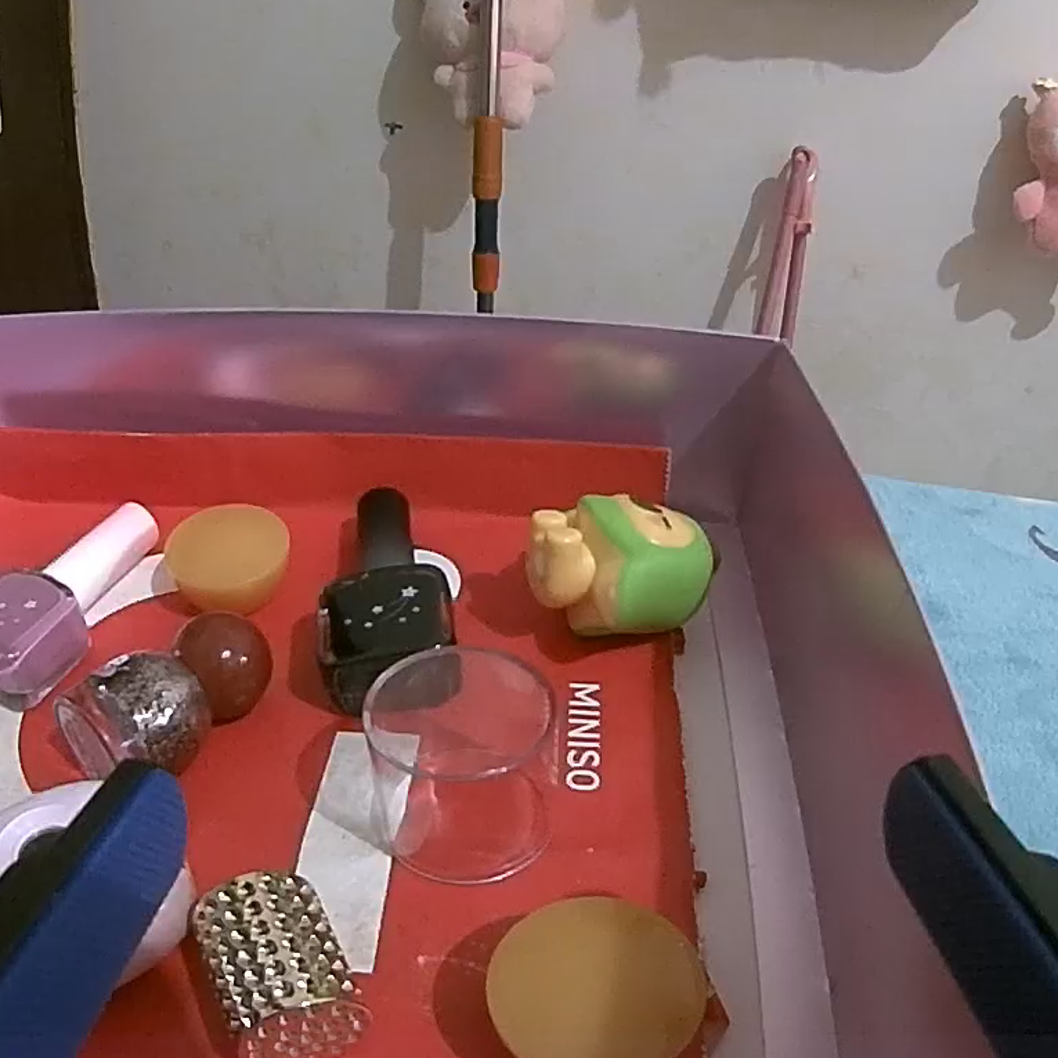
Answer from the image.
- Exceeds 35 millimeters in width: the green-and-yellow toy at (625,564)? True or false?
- True.
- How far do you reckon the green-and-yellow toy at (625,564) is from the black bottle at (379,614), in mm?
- 62 millimeters.
